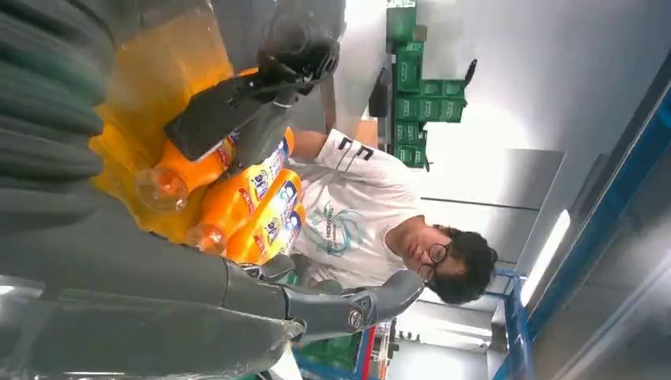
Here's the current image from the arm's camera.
[request] please estimate depth for pixel (158, 114)
Measure in cm.
[reply] 44.3 cm
[request] What depth would a depth sensor at the camera report for the seated person at (372, 214)? Measure in cm.
[reply] 101.6 cm
[request] Of pixel (246, 218) and pixel (116, 125), which lies nearer to the camera?
[reply] pixel (116, 125)
[request] Tell me the distance from the viewpoint to pixel (110, 185). Measure in cm.
[reply] 38.1 cm
[request] Roughly how far is the seated person at (372, 214) from pixel (246, 218) in the actual scene? Measure in cm.
[reply] 52.8 cm
